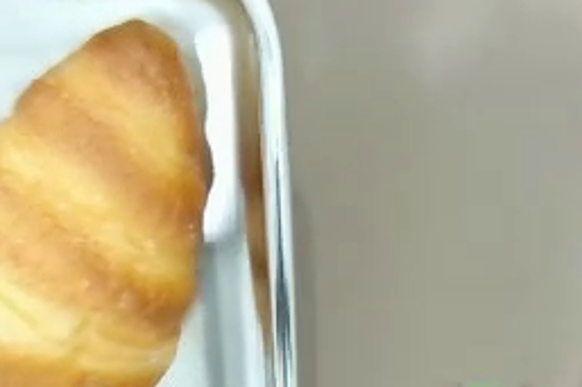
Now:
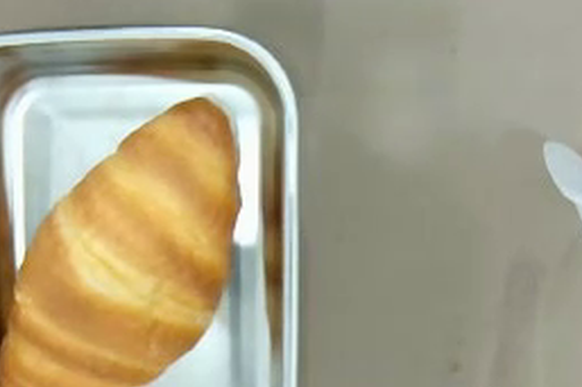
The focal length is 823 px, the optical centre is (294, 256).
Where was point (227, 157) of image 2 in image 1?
[179, 111]
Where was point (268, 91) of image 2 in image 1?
[236, 3]
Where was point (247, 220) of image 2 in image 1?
[221, 196]
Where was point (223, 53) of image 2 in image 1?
out of view
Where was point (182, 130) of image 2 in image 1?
[103, 78]
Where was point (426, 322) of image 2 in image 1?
[488, 331]
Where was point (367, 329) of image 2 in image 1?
[403, 343]
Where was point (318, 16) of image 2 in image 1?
out of view
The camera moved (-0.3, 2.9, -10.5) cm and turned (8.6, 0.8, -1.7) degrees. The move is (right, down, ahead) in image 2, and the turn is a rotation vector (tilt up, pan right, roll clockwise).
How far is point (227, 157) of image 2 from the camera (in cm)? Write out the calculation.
In image 1: (179, 111)
Lens distortion: small
With the camera's turn undone = (179, 111) rotated by (-8.6, -0.8, 1.7) degrees = (172, 232)
Parallax in y = 232 - 157 = 75 px
Pixels from centre = 232 - 256 = -24 px
Depth = (focal length * move down - pixels from centre * move ahead) / parallax = (823 * 2.9 - (-24) * (-10.5)) / 75 = (2386.7 - 252) / 75 = 2134.7 / 75 = 28.5 cm
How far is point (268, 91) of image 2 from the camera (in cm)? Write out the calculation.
In image 1: (236, 3)
Lens distortion: too large to triangulate
Estimated depth ~ 30.6 cm
